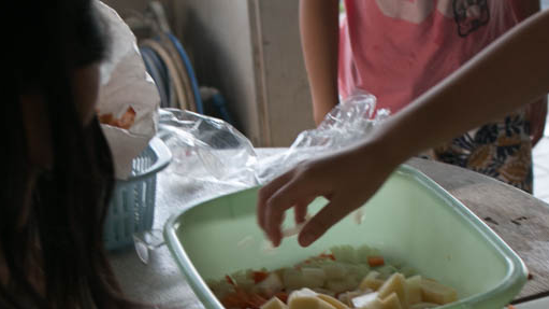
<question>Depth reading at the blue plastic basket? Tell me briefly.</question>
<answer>I'd estimate 1.81 meters.</answer>
